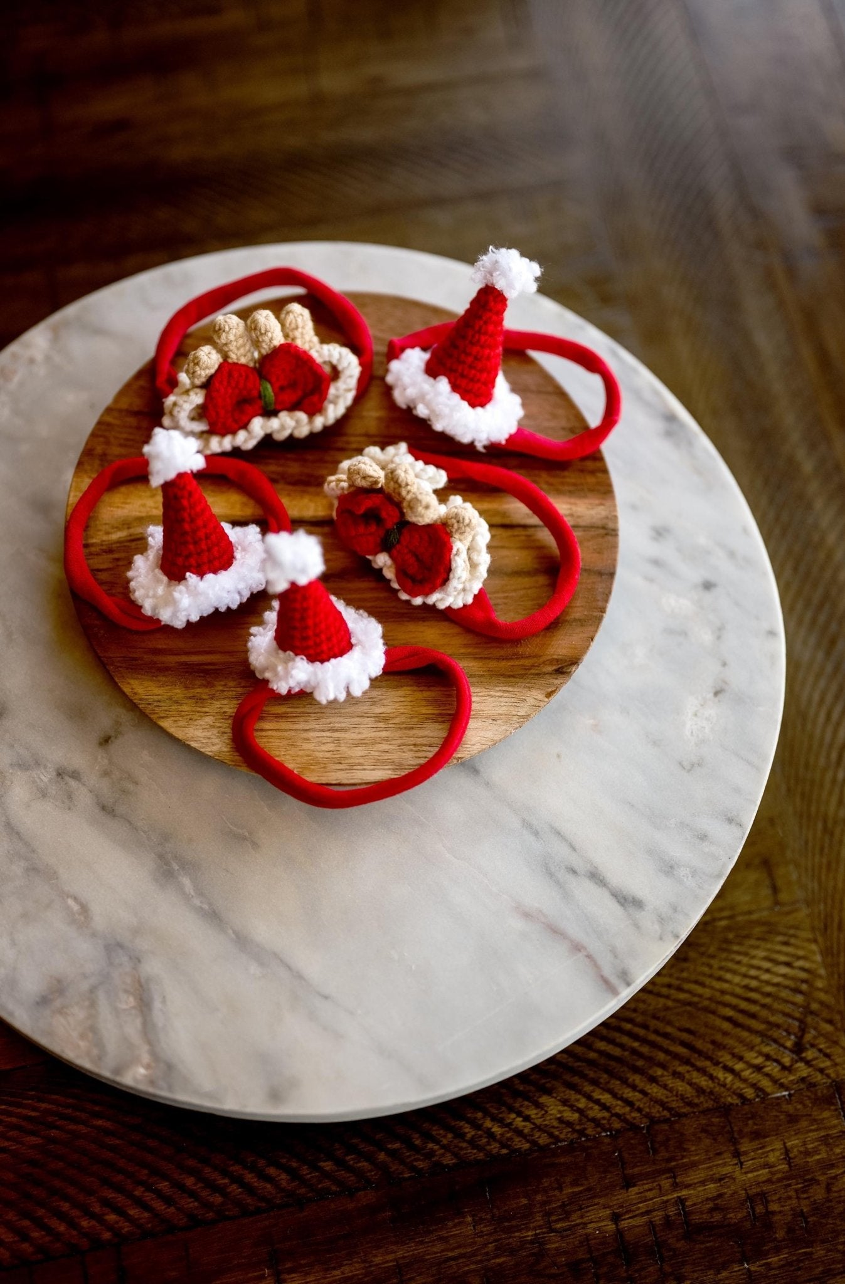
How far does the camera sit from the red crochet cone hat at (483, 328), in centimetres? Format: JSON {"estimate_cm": 69.3}
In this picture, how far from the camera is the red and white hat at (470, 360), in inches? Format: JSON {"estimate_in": 27.7}
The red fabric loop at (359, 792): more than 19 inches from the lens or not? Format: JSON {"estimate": true}
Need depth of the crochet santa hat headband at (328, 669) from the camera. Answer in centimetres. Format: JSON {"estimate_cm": 65.8}
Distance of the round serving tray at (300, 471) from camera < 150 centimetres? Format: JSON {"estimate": true}
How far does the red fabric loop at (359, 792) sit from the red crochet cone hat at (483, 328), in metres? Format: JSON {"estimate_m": 0.238}
